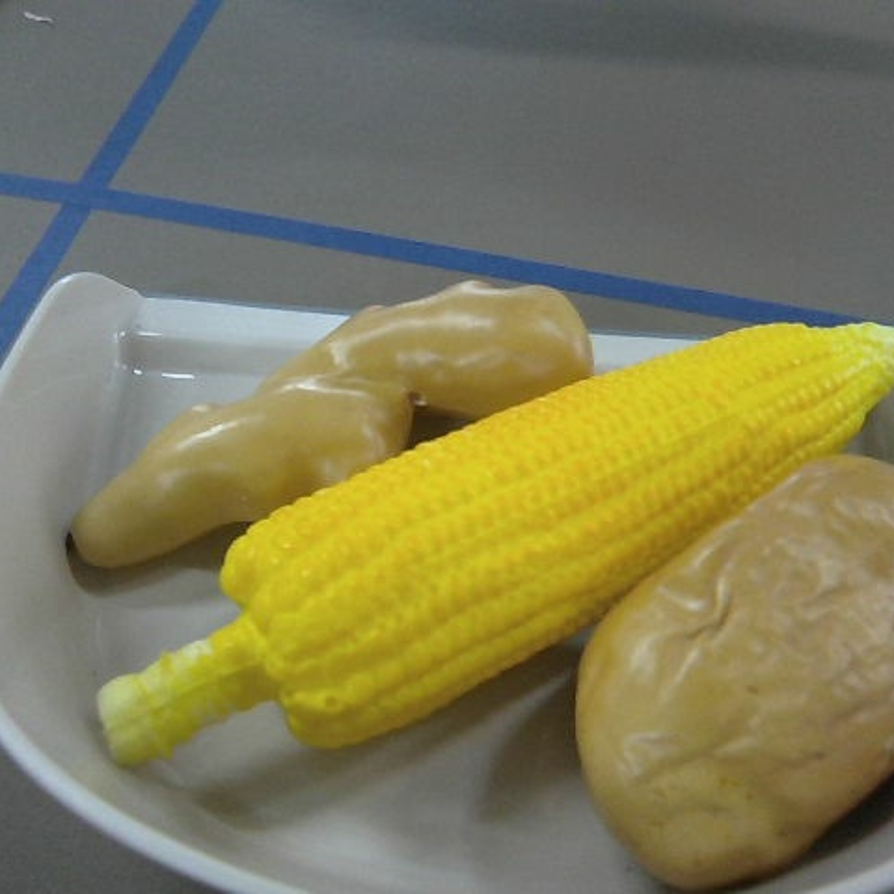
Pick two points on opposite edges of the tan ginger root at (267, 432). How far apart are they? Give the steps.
Actual size ≈ 13.1 cm
Endpoints: (76, 516), (568, 302)
Apparent size = √((568 - 76)² + (516 - 302)²) = 537 px
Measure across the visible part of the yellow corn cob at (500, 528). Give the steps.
Actual size ≈ 4.7 cm
Endpoints: (457, 432), (551, 641)
Apparent size = √((551 - 457)² + (641 - 432)²) = 229 px
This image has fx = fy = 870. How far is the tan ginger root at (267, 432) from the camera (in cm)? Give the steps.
Depth = focal length · actual size / apparent size = 870 · 13.1 / 537 = 21.2 cm
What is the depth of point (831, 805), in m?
0.146
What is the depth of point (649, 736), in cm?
14.8
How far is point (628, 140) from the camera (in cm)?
30.9
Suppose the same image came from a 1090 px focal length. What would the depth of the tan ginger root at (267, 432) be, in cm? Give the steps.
Depth = focal length · actual size / apparent size = 1090 · 13.1 / 537 = 26.6 cm
